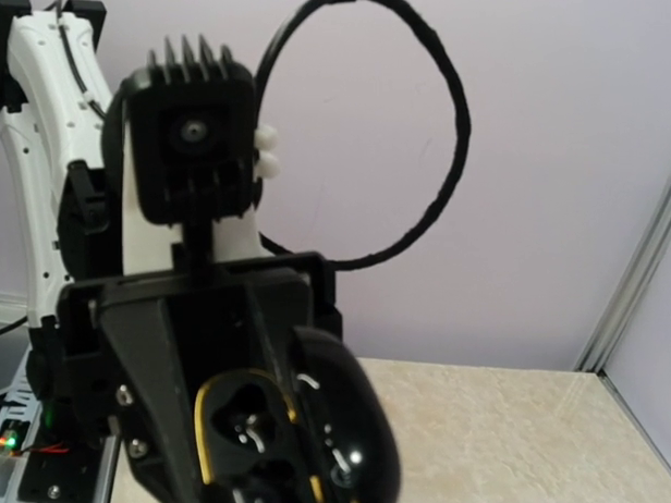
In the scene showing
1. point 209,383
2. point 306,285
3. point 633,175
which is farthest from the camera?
point 633,175

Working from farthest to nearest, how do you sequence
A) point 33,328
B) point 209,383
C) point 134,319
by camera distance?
point 33,328
point 134,319
point 209,383

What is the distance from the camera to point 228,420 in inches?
4.89

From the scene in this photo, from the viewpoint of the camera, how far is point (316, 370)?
0.115 m

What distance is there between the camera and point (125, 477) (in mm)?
499

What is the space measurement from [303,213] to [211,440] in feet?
1.937

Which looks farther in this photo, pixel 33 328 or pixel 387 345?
pixel 387 345

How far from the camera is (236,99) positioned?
0.142 metres

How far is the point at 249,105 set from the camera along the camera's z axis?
14.5 cm

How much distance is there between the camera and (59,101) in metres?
0.341

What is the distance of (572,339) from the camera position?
89.1 centimetres

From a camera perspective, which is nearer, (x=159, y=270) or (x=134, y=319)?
(x=134, y=319)

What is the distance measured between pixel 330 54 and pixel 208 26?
13.9 cm

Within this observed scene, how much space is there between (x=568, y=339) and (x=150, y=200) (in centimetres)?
87.4

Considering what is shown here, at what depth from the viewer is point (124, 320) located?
0.159 m

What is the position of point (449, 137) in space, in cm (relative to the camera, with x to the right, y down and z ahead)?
(14.2, -14.2, 67.9)

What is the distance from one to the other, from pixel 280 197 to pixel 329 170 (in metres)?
0.069

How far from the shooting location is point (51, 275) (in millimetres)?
434

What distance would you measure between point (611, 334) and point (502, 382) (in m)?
0.238

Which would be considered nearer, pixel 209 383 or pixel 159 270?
pixel 209 383

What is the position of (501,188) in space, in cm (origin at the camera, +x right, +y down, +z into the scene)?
(22.3, -8.4, 72.7)

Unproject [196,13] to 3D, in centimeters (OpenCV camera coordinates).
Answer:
(-14.9, -25.5, 56.0)

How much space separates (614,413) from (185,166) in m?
0.819
